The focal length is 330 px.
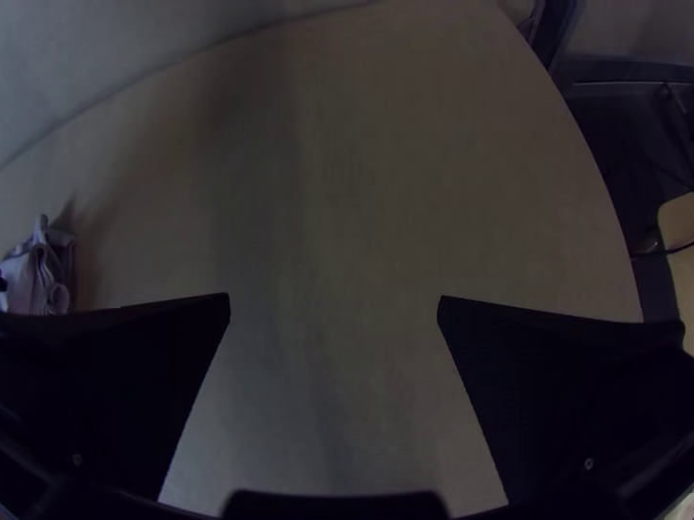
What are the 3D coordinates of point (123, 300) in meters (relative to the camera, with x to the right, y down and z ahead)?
(-0.241, 0.052, 0.300)

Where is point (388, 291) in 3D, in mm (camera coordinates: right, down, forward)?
(35, 26, 273)

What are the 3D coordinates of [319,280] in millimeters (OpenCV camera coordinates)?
(-23, 18, 281)

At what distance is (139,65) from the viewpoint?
362 mm

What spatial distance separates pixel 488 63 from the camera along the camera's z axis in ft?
0.997

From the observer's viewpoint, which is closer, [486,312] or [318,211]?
[486,312]

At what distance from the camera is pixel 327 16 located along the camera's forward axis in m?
0.349

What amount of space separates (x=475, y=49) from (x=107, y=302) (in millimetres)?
519

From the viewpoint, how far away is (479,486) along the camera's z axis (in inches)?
8.94

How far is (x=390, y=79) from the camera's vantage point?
31.4cm

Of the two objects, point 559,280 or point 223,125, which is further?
point 223,125

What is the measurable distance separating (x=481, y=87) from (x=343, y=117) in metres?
0.155

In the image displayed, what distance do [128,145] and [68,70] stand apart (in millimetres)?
211

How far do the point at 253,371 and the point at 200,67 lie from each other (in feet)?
1.249

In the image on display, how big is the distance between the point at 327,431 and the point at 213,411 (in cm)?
10.6

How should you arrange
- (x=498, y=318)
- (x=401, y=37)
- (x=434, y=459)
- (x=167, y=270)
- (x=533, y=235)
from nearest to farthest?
(x=498, y=318), (x=434, y=459), (x=533, y=235), (x=167, y=270), (x=401, y=37)

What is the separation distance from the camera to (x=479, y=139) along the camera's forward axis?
28.8 cm

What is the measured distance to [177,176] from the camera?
32.1 centimetres

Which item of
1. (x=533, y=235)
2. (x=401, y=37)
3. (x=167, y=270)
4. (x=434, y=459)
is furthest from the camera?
(x=401, y=37)

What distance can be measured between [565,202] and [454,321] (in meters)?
0.252

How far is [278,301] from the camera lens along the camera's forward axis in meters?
0.282

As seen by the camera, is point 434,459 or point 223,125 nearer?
point 434,459

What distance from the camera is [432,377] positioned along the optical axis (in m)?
0.254
